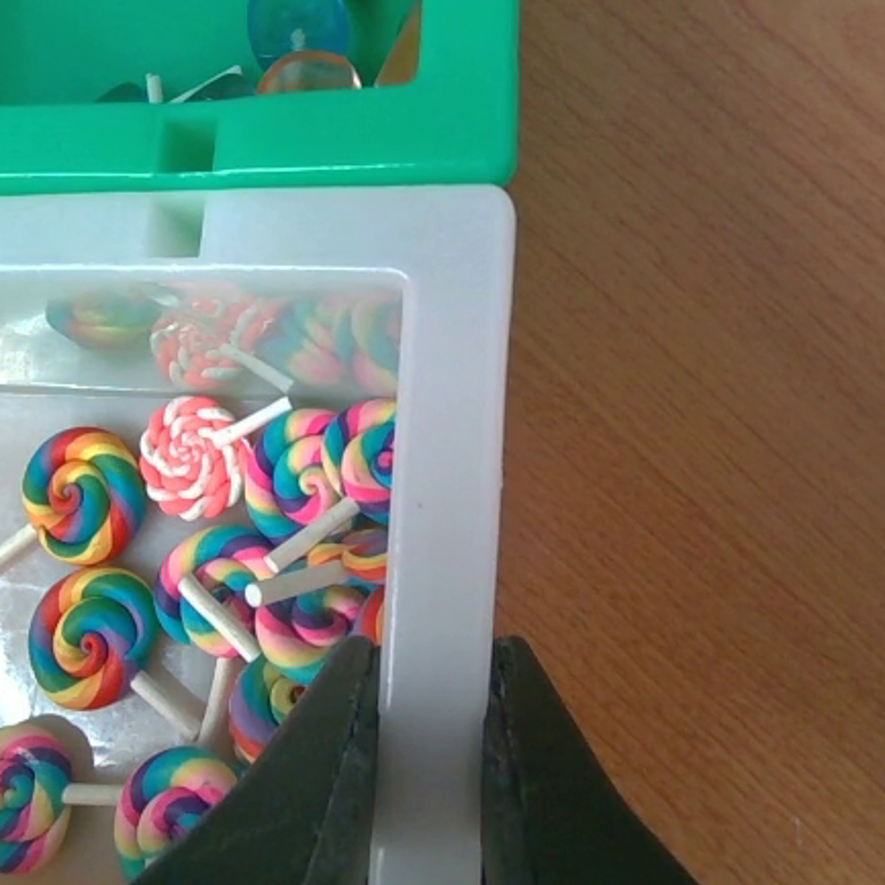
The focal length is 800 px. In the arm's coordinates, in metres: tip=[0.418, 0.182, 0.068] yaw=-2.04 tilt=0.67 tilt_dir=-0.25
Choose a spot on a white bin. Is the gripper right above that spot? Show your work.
White bin: at (458, 422)
Where the gripper would land: (437, 683)
Offset right in the image ≈ 0.006 m
Offset up in the image ≈ 0.026 m
Image right, in the arm's axes = (cos(yaw), sin(yaw)) = (cos(-2.04), sin(-2.04)) = (-0.452, -0.892)
Image up, in the arm's axes = (-sin(yaw), cos(yaw)) = (0.892, -0.452)
Move = offset right × image right + offset up × image up = 0.006 × (-0.452, -0.892) + 0.026 × (0.892, -0.452) = (0.020, -0.017) m
Goal = tip + move = (0.418, 0.182) + (0.020, -0.017) = (0.438, 0.165) m
Distance to move = √(0.020² + (-0.017)²) = 0.026 m
Lined up (within 0.02 m)? 0.026 ≥ 0.02, so no
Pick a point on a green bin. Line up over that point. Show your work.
Green bin: at (182, 135)
Where the gripper would land: (437, 683)
Offset right in the image ≈ -0.024 m
Offset up in the image ≈ 0.058 m
Image right, in the arm's axes = (cos(yaw), sin(yaw)) = (cos(-2.04), sin(-2.04)) = (-0.452, -0.892)
Image up, in the arm's axes = (-sin(yaw), cos(yaw)) = (0.892, -0.452)
Move = offset right × image right + offset up × image up = -0.024 × (-0.452, -0.892) + 0.058 × (0.892, -0.452) = (0.063, -0.005) m
Goal = tip + move = (0.418, 0.182) + (0.063, -0.005) = (0.481, 0.177) m
Distance to move = √(0.063² + (-0.005)²) = 0.063 m
Already lined up (within 0.02 m)? 0.063 ≥ 0.02, so no
